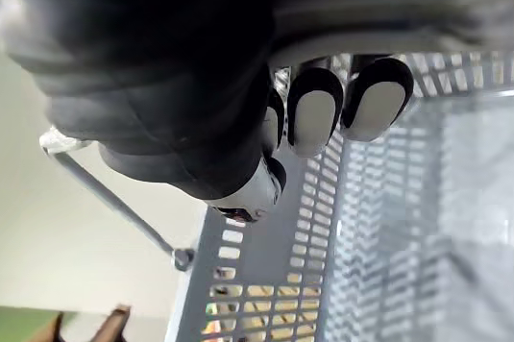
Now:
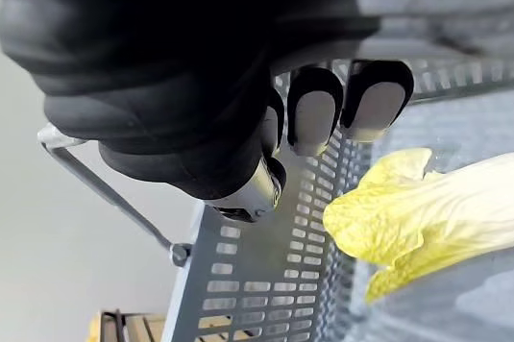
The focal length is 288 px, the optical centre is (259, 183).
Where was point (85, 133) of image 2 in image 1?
on the gripper
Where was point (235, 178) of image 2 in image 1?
on the gripper
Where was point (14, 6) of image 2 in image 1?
on the gripper
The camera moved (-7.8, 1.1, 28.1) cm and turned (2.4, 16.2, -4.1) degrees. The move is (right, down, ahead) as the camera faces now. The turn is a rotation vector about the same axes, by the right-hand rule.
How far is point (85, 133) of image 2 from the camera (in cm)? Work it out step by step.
In image 1: it moves with the camera, so can't triangulate
Estimated depth ≈ 6.2 cm
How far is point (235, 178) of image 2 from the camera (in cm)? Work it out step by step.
In image 1: it moves with the camera, so can't triangulate
Estimated depth ≈ 8.5 cm
